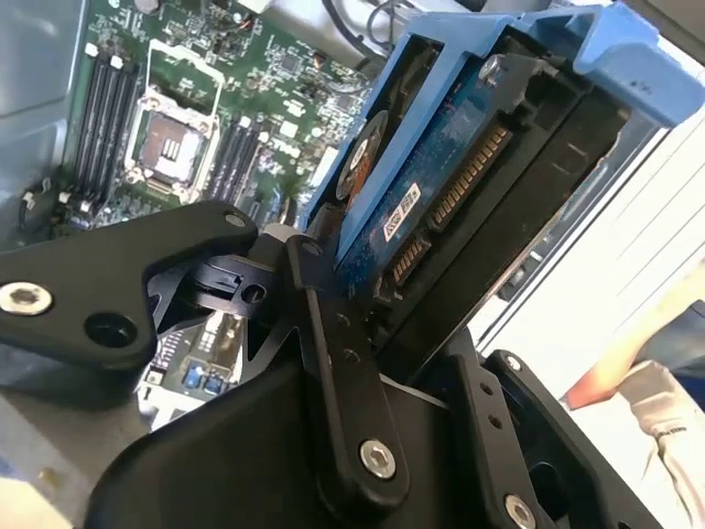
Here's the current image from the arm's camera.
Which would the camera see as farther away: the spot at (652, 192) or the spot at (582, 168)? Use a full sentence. Of the spot at (652, 192) and the spot at (582, 168), the one farther from the camera is the spot at (652, 192).
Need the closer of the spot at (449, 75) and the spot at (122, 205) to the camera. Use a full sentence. For the spot at (449, 75) versus the spot at (122, 205), closer to the camera is the spot at (449, 75).
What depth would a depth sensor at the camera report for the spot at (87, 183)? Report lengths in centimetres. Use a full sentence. By my estimate, the spot at (87, 183) is 44.3 centimetres from the camera.
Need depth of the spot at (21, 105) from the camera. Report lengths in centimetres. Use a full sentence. From the viewpoint of this photo, the spot at (21, 105) is 33.5 centimetres away.
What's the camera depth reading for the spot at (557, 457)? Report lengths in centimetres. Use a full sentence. The distance between the lens and the spot at (557, 457) is 9.6 centimetres.
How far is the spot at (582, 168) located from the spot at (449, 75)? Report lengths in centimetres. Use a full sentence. Measured point to point, the spot at (582, 168) and the spot at (449, 75) are 4.2 centimetres apart.
